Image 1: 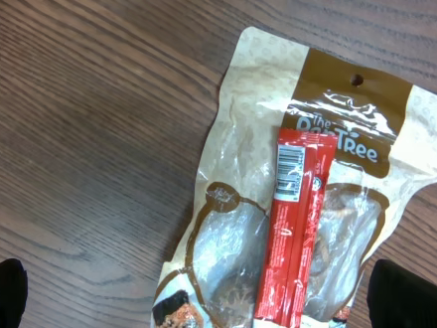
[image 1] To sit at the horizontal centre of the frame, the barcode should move left.
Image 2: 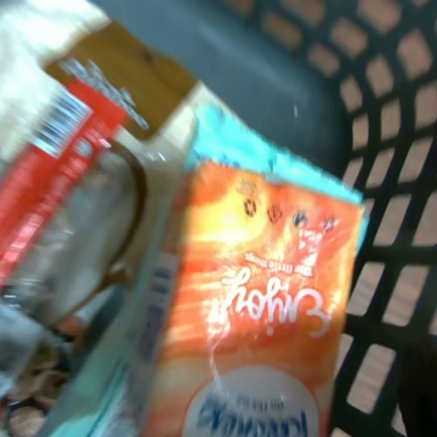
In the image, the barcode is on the left.
